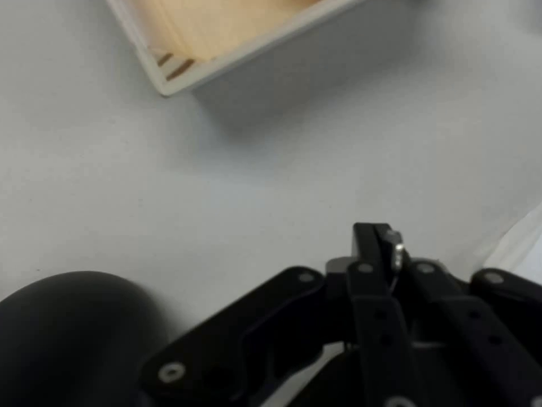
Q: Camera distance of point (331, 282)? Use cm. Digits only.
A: 12.8
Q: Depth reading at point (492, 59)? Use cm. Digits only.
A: 20.3
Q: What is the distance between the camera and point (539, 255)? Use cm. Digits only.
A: 23.0
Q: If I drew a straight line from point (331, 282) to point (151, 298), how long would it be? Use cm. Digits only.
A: 14.3
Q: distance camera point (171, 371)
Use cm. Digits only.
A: 8.7
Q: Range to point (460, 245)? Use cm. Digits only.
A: 23.4
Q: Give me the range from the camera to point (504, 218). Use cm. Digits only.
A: 23.0
